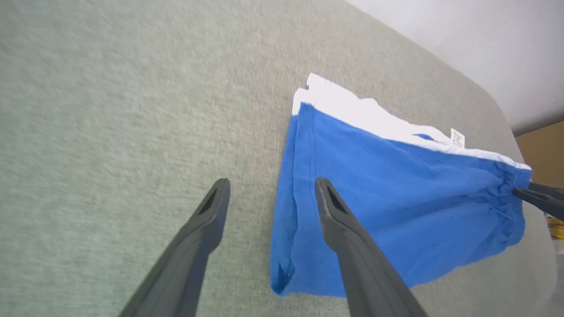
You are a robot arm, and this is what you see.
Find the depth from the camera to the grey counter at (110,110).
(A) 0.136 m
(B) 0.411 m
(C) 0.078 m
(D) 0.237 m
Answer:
A
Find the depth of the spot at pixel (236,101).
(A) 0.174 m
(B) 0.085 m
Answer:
A
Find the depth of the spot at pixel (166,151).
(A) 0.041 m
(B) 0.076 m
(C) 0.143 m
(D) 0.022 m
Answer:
C
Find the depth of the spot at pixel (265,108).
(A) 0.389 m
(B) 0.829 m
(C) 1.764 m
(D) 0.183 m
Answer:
D
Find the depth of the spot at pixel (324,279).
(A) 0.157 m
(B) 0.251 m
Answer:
A
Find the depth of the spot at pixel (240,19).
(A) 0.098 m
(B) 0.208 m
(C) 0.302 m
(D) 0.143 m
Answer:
B
